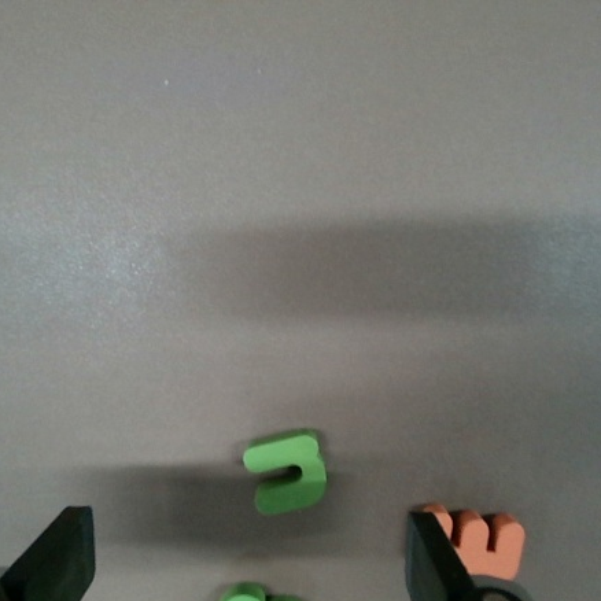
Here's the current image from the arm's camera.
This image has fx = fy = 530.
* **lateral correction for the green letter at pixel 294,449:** right
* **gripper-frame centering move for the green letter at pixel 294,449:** 14 mm right, 25 mm up
